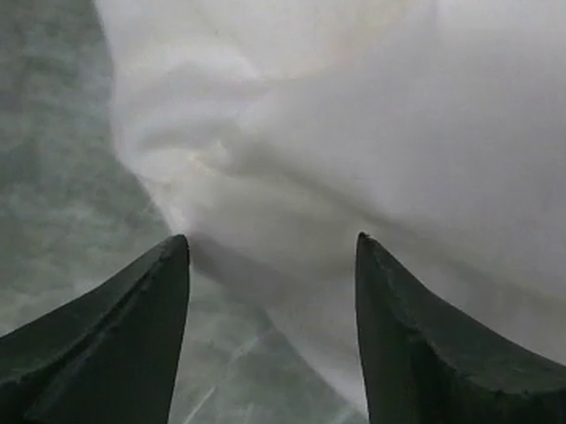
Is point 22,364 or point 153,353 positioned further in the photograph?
point 153,353

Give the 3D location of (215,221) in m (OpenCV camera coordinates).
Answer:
(-0.018, 0.002, 0.163)

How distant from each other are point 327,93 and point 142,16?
0.051 meters

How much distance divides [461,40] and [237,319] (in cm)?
10.4

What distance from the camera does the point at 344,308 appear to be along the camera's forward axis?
0.175m

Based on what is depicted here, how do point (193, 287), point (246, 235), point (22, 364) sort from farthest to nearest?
point (193, 287) → point (246, 235) → point (22, 364)

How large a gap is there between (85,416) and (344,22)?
9.5cm

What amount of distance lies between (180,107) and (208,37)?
0.061 feet

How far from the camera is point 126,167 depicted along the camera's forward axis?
0.586ft

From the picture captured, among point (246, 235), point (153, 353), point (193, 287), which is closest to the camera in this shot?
point (153, 353)

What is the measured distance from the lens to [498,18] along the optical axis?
12.6cm

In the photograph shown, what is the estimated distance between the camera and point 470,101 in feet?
0.437

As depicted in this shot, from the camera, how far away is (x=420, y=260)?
158 millimetres

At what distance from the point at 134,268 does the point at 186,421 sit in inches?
3.88

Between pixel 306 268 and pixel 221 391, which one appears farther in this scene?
pixel 221 391

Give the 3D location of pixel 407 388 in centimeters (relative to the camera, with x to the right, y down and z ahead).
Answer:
(1.7, 2.3, 8.4)

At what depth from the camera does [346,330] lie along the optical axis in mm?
178

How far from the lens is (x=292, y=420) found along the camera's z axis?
0.197 meters

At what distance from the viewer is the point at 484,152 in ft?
0.448

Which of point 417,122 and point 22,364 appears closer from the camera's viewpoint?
point 22,364

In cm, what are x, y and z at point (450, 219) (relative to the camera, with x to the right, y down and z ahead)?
(3.9, 0.2, 14.3)

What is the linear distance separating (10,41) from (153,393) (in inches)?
4.40

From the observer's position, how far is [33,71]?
0.174 metres
